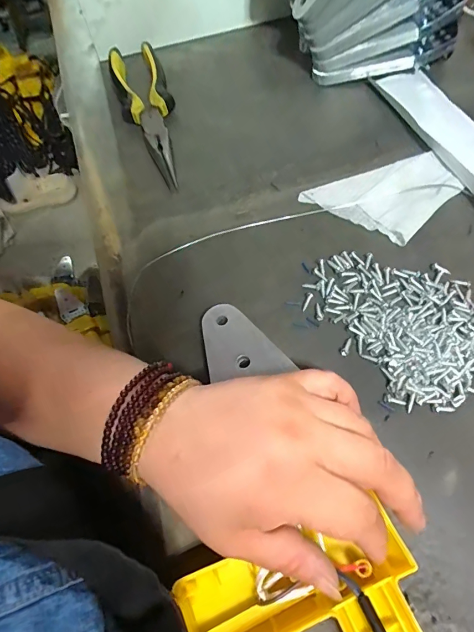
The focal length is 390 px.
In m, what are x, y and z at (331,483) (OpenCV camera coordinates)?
(0.041, 0.073, 0.172)

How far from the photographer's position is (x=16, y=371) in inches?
8.99

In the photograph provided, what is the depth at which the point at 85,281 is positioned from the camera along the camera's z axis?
1.135 m

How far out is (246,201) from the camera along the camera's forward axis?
13.60 inches

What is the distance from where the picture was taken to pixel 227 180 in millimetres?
356

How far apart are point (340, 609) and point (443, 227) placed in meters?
0.271

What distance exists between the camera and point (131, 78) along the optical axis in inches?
18.00

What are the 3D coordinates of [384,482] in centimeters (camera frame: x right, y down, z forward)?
(6.7, 7.6, 18.0)

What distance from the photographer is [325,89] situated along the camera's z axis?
1.368ft

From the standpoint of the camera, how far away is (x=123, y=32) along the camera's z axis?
51.8 cm

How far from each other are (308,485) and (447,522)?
0.383 ft

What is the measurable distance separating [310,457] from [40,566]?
0.124m

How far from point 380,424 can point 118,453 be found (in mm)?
161

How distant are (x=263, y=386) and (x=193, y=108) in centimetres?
32.5

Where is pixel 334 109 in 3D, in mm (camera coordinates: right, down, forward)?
(98, -208, 398)

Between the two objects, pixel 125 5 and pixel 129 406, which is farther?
pixel 125 5

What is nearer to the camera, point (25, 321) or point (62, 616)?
point (62, 616)

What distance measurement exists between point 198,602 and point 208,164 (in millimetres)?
331

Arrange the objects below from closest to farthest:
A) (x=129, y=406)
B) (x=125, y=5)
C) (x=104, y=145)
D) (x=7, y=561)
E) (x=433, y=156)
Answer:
(x=7, y=561)
(x=129, y=406)
(x=433, y=156)
(x=104, y=145)
(x=125, y=5)

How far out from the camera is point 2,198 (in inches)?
48.57

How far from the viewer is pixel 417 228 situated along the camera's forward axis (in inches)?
12.42

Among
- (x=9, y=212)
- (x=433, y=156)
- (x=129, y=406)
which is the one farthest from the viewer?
(x=9, y=212)
